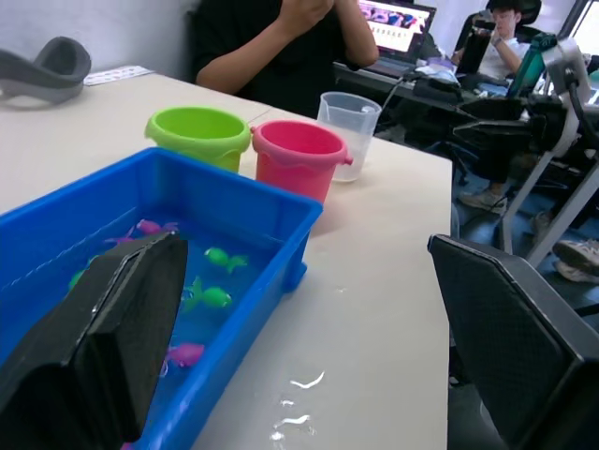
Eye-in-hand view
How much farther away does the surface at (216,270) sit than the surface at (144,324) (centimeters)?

about 26.8cm

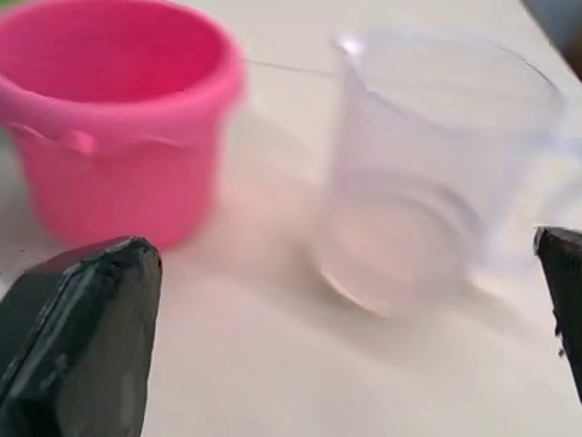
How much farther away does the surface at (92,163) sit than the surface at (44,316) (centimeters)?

about 15.2cm

